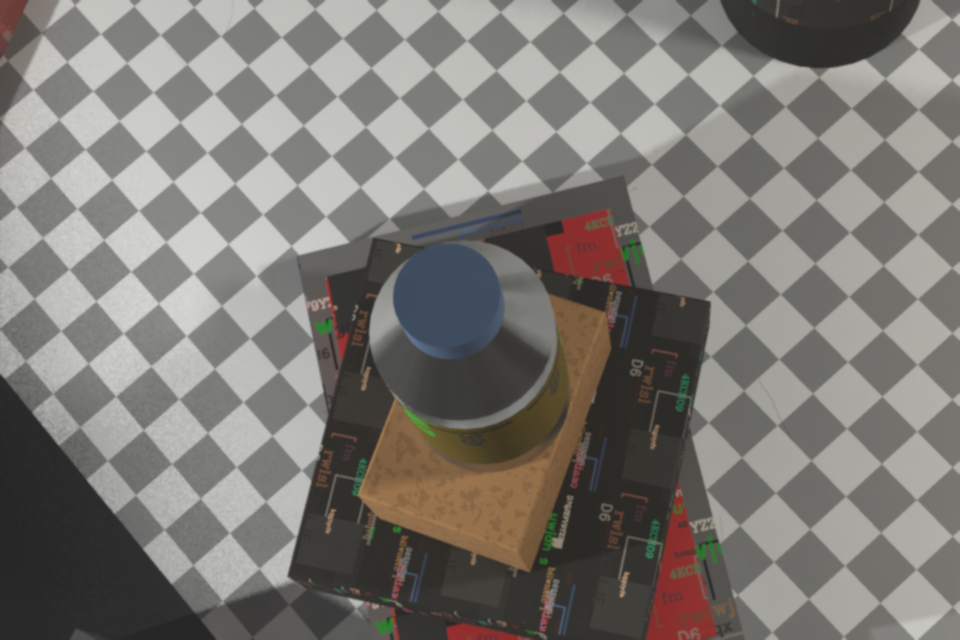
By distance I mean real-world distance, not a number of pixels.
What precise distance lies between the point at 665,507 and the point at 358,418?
11.7 cm

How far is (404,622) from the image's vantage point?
680 mm

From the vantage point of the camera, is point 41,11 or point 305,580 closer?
point 305,580

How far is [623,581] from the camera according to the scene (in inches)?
25.09

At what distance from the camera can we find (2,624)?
2.393 ft

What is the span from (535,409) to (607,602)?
0.118 metres

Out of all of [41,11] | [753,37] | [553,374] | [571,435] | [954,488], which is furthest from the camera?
[41,11]

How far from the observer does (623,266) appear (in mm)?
708

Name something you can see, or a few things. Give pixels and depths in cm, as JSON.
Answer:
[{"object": "bottle", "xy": [472, 354], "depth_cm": 50.6}]

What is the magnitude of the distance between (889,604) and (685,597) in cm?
8.5

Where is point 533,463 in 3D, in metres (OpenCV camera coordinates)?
(0.018, 0.048, 0.601)

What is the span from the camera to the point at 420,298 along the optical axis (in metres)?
0.496

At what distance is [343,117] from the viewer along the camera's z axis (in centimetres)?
77.3

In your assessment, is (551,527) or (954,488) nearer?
(551,527)

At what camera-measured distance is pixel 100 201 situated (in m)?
0.774

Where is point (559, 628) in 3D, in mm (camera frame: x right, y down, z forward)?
(28, 109, 635)

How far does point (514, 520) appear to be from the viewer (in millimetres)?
596

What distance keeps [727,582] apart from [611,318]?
0.368 ft
